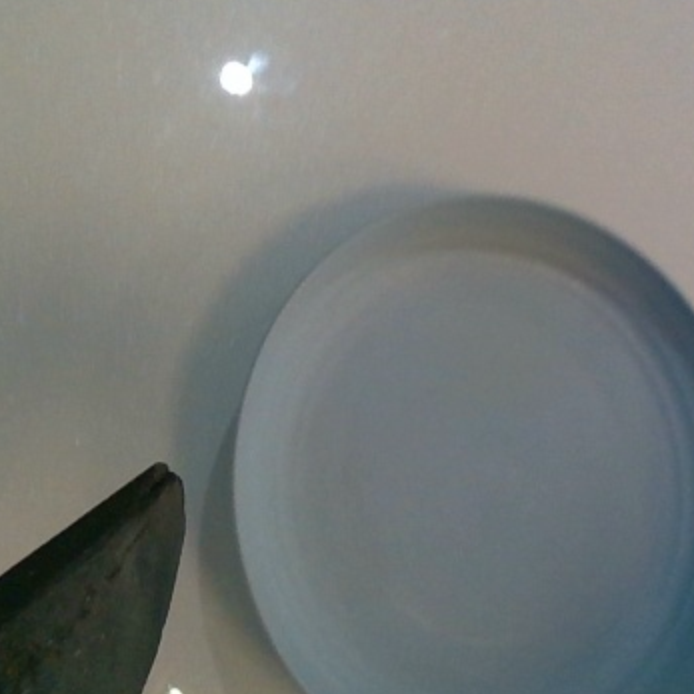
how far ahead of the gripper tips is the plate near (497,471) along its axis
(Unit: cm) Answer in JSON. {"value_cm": 15.2}
